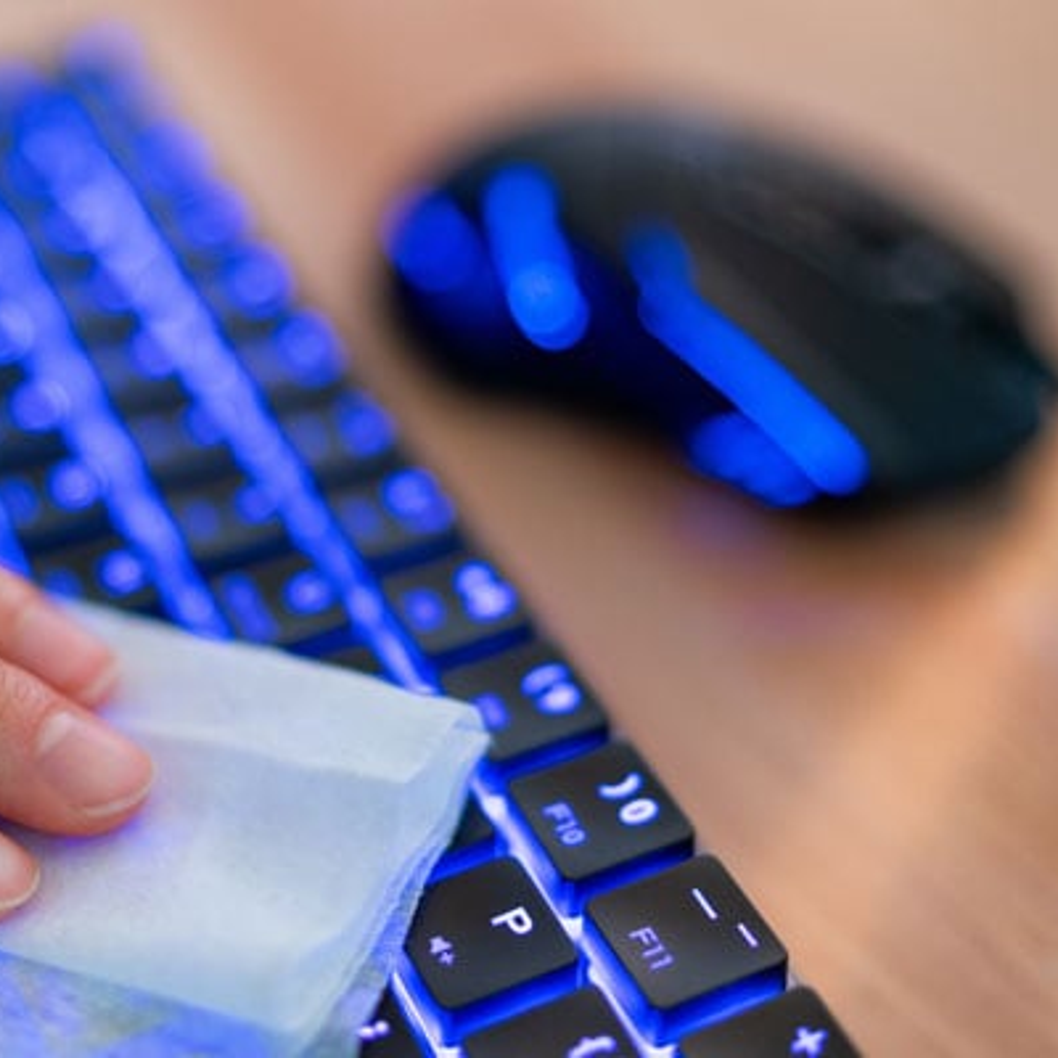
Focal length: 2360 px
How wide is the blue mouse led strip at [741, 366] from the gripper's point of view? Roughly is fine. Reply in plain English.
1 cm wide.
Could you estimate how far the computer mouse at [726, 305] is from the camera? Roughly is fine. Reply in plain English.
Roughly 37 cm from the viewpoint.
